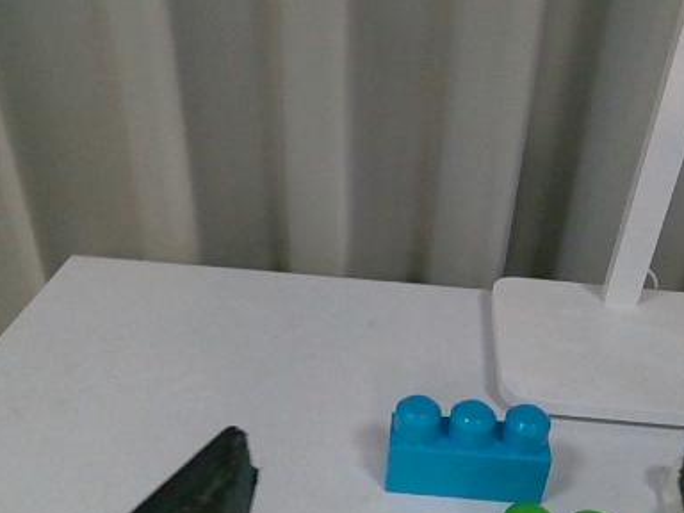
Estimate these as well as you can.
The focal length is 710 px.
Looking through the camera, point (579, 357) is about 53.2 cm away.
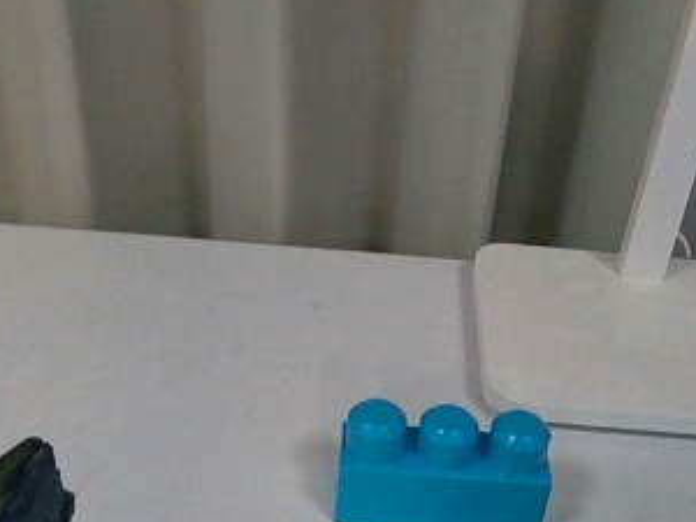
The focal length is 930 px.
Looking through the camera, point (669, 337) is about 55.9 cm away.
